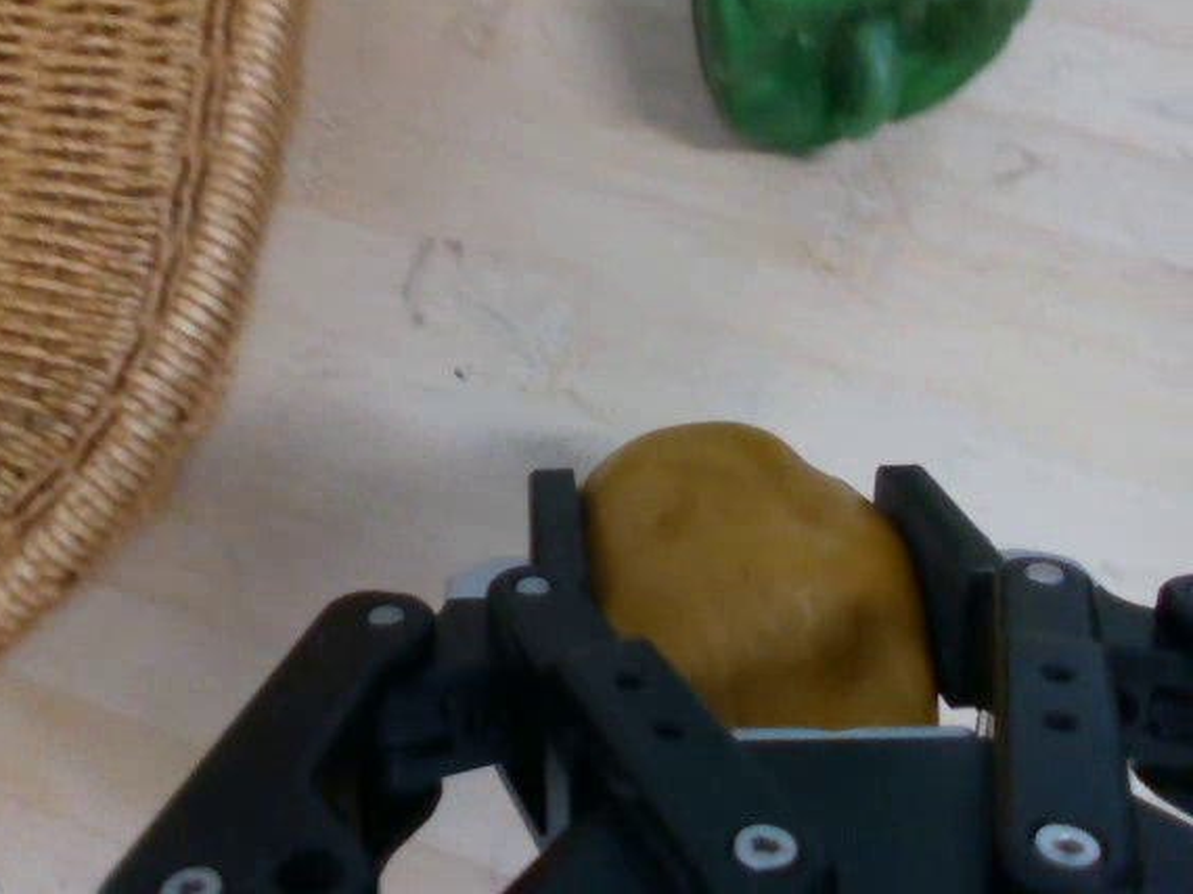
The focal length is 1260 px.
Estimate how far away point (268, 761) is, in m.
0.115
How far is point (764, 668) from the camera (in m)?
0.156
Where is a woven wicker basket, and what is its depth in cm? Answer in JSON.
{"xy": [74, 55], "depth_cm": 30.1}
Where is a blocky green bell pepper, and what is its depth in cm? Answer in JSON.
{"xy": [850, 5], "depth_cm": 23.9}
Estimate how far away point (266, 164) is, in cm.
27.9
